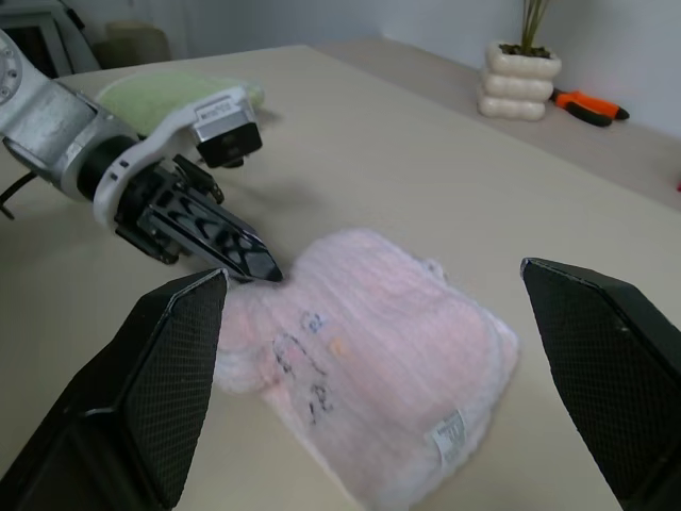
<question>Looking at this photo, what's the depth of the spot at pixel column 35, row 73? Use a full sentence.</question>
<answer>The camera sees the spot at pixel column 35, row 73 at a depth of 0.252 meters.</answer>
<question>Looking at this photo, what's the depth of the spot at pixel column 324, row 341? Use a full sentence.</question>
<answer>The camera sees the spot at pixel column 324, row 341 at a depth of 0.254 meters.</answer>
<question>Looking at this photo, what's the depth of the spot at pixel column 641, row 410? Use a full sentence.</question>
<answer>The camera sees the spot at pixel column 641, row 410 at a depth of 0.063 meters.</answer>
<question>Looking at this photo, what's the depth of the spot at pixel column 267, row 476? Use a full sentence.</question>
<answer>The camera sees the spot at pixel column 267, row 476 at a depth of 0.201 meters.</answer>
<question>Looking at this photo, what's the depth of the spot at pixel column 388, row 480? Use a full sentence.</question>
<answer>The camera sees the spot at pixel column 388, row 480 at a depth of 0.198 meters.</answer>
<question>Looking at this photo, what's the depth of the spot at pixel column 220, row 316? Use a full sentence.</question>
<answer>The camera sees the spot at pixel column 220, row 316 at a depth of 0.098 meters.</answer>
